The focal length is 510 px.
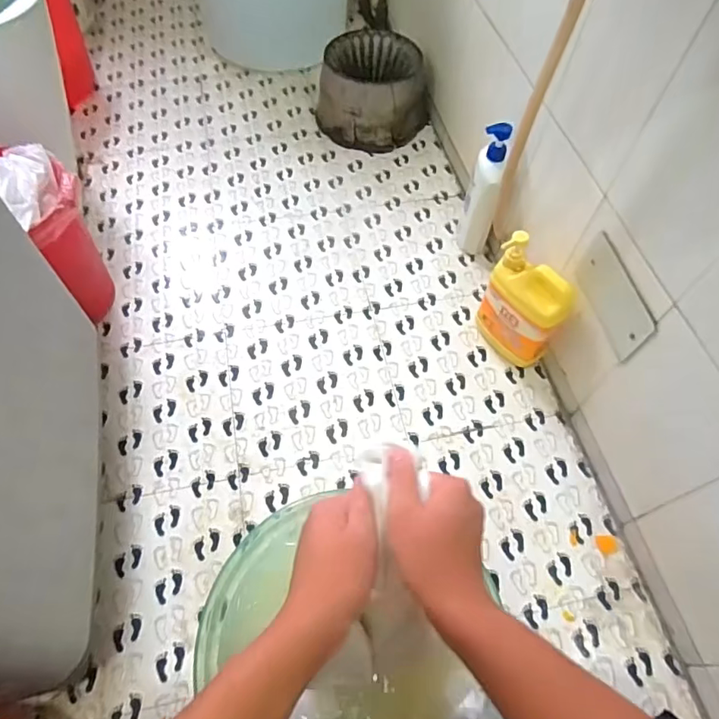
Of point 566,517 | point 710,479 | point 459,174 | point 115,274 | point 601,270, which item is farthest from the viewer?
point 459,174

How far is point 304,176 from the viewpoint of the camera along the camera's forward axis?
125.2cm

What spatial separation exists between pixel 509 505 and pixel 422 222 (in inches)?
25.88

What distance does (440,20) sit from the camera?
46.28 inches

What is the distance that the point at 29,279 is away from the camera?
0.611m

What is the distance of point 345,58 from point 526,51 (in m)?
0.555

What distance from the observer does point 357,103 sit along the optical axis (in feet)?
3.989

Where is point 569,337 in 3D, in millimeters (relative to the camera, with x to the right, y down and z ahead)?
(371, -38, 896)

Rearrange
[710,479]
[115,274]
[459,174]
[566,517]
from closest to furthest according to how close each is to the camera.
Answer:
[710,479], [566,517], [115,274], [459,174]

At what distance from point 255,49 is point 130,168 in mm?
542

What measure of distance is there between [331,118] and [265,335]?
622 mm

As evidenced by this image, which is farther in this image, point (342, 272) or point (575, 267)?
point (342, 272)

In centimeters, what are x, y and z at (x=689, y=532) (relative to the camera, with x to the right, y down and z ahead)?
(45.5, 23.9, 70.1)

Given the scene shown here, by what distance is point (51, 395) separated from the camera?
2.087 ft

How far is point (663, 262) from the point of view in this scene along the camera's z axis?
646 millimetres

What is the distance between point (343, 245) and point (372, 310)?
7.41 inches

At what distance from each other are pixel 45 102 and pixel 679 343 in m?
1.178

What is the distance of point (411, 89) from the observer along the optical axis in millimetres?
1225

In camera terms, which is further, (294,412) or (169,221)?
(169,221)

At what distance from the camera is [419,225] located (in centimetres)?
117.4

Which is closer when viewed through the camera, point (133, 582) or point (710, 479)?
point (710, 479)

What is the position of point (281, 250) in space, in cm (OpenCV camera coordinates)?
(-17.2, -24.1, 112.8)

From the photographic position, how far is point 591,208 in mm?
778
